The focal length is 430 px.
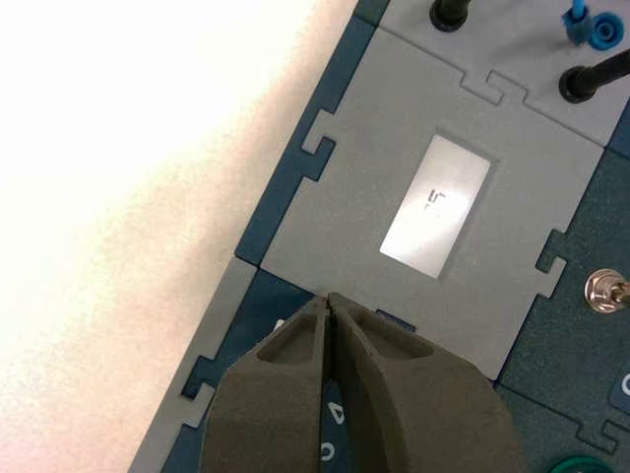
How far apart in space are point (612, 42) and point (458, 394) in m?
0.16

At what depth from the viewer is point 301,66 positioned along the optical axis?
15.9 cm

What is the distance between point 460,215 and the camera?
162mm

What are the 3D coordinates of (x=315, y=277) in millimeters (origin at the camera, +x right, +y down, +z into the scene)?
(0, 15, 156)

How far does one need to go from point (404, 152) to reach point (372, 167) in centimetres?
1.3

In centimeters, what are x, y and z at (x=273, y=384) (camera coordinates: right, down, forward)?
(-0.8, 2.7, 7.8)

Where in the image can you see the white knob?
[281, 323]

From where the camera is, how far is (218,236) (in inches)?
6.16

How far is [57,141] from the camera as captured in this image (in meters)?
0.15

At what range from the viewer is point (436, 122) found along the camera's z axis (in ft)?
0.53

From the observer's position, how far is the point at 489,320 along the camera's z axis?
0.16m

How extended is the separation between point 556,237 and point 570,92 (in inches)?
2.17

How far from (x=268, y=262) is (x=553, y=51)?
134mm

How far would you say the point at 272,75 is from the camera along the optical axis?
6.23 inches

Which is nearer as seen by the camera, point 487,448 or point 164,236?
point 487,448

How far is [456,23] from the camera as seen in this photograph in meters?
0.16

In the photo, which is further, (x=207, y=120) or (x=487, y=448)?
(x=207, y=120)
